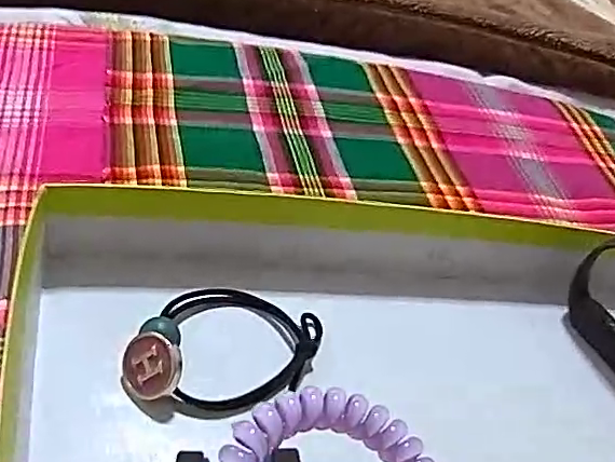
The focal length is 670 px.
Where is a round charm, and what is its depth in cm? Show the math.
Location: (149, 357)
Edges: (151, 331), (151, 401)
Span in the image = 401 - 331 = 70 px
Actual span ≈ 2.1 cm
Distance = focal length × actual span / span in the image = 670 × 2.1 / 70 = 20.1 cm
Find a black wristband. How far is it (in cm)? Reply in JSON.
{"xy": [599, 328], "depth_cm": 25.2}
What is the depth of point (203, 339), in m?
0.219
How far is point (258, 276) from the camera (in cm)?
24.0
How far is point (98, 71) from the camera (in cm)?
31.1
